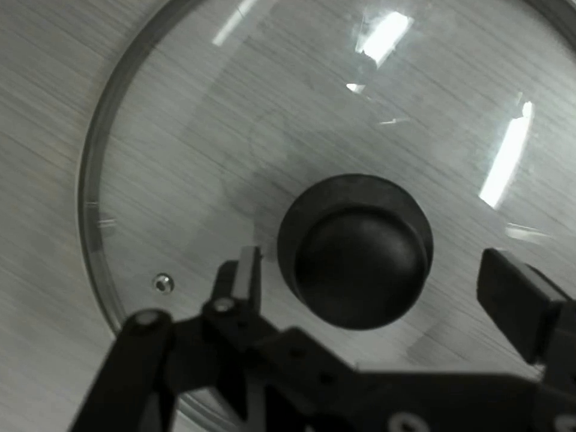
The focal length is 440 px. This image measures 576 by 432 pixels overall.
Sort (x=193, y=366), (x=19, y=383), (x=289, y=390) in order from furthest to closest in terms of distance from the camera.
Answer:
(x=19, y=383)
(x=193, y=366)
(x=289, y=390)

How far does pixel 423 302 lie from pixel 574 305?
92 mm

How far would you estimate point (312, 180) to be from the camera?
0.658ft

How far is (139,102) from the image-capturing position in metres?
0.20

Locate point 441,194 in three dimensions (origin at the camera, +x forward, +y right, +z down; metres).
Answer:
(0.197, 0.068, -0.010)

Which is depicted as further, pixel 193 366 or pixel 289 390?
pixel 193 366

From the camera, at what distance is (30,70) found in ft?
0.66

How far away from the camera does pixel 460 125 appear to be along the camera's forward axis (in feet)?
0.62

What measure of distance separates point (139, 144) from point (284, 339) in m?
0.14

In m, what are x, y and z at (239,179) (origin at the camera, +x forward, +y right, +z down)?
(0.203, -0.022, -0.017)

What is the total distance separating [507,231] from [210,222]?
136 mm

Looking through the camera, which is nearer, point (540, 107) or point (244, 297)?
point (244, 297)

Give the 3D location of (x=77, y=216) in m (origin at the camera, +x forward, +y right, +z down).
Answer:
(0.209, -0.100, 0.000)

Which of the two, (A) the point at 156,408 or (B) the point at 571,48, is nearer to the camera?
(A) the point at 156,408

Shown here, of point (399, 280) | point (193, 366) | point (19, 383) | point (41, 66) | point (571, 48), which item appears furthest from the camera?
point (19, 383)

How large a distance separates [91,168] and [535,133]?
19.9 cm

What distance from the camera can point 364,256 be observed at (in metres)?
0.15

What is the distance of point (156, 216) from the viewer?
0.693 ft

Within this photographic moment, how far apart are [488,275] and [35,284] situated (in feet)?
0.70

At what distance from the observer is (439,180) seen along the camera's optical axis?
195 millimetres

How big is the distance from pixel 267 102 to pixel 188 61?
3.9 cm

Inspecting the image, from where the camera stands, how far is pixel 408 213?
0.520 ft

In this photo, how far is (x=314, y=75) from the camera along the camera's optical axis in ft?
0.62
